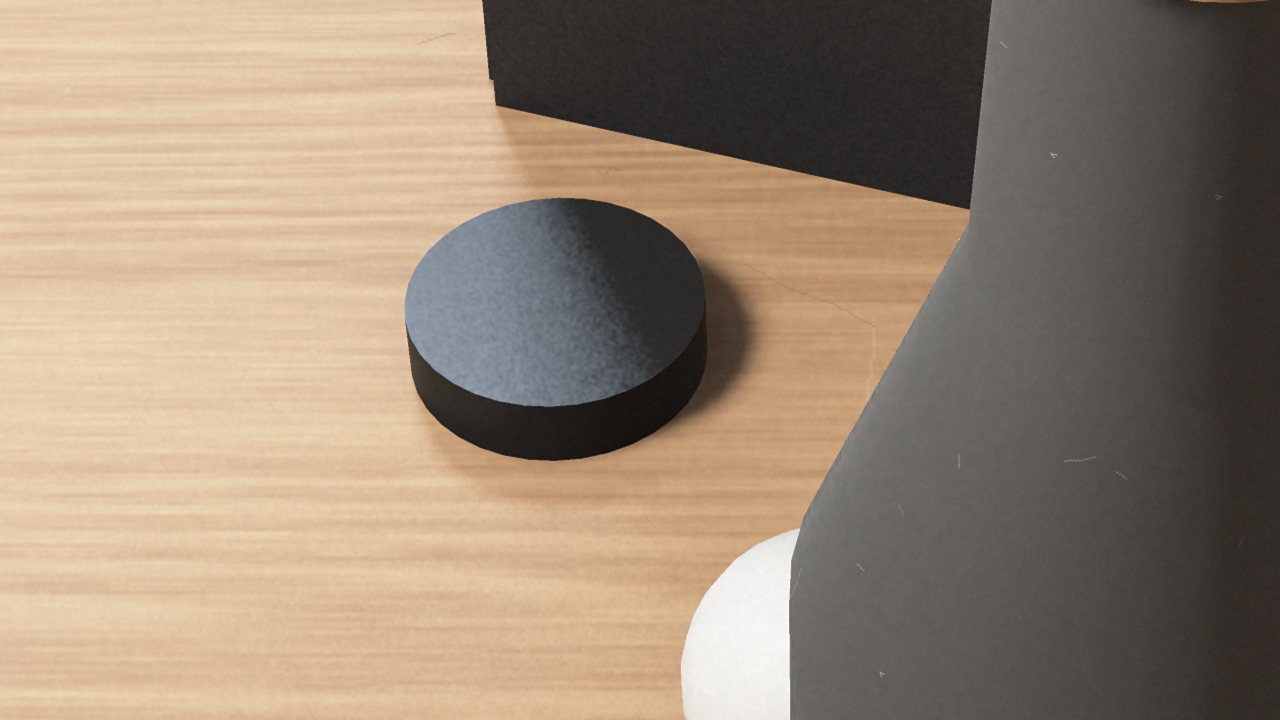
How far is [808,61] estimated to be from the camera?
0.520m

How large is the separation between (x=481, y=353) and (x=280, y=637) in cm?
5.2

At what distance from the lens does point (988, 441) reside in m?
0.260

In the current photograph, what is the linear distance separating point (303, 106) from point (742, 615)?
162 millimetres

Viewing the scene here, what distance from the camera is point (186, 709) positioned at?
1.520 ft

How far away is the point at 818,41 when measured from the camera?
0.516 meters

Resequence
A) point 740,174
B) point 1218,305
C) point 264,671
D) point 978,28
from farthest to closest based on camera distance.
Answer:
point 740,174 > point 978,28 > point 264,671 > point 1218,305

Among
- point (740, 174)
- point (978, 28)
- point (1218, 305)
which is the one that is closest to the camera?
point (1218, 305)

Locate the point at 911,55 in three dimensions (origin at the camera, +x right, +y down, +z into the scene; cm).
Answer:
(4.1, -4.6, 51.1)

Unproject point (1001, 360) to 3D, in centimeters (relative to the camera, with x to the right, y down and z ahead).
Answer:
(2.7, 0.0, 25.7)

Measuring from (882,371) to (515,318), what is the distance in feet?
0.181

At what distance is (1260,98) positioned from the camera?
0.232 metres

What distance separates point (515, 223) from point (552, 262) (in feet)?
0.035

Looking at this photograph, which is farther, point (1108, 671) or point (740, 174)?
point (740, 174)

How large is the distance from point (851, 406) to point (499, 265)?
57 mm

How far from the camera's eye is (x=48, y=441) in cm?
50.1

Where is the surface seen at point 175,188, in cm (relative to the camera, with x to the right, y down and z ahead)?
(-7.4, -2.7, 53.9)

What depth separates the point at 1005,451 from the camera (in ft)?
0.849

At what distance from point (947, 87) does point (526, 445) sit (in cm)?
8.5

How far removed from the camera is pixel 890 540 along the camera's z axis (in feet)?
0.891

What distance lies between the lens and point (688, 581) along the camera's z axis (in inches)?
18.75

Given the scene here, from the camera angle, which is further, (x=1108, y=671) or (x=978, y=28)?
(x=978, y=28)

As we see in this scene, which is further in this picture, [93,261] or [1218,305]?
[93,261]
